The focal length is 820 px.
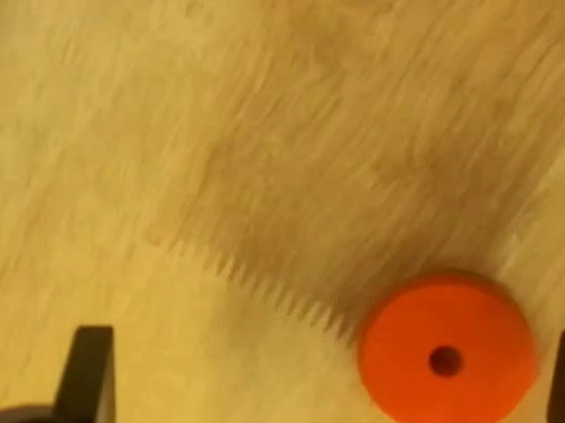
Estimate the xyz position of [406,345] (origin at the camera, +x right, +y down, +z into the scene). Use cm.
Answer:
(2.6, 2.9, 18.1)

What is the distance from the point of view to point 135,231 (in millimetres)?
195

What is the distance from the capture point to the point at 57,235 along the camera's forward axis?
0.197 metres

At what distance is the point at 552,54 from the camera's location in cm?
17.8

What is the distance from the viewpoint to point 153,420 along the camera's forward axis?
0.203 metres

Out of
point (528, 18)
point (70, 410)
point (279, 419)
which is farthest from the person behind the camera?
point (279, 419)

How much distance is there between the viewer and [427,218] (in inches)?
7.35

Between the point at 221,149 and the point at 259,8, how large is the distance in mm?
32

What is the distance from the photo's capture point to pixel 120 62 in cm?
18.8

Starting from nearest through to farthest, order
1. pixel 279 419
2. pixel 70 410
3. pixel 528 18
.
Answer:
pixel 70 410 → pixel 528 18 → pixel 279 419

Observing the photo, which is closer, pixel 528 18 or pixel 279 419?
pixel 528 18

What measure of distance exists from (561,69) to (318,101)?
4.9 centimetres

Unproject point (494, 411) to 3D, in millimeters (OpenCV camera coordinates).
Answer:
(45, 43, 181)

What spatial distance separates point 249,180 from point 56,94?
0.164 ft

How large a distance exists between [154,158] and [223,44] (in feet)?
0.100

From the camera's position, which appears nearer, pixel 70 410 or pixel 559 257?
pixel 70 410

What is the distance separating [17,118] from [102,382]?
0.290 ft

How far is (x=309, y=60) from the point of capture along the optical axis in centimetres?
18.4

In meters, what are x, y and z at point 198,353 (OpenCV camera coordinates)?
(-0.020, 0.035, 0.198)

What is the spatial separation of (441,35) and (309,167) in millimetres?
39

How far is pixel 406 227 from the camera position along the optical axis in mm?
187

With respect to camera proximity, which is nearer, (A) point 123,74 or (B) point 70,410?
(B) point 70,410

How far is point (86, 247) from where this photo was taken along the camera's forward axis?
0.197 m
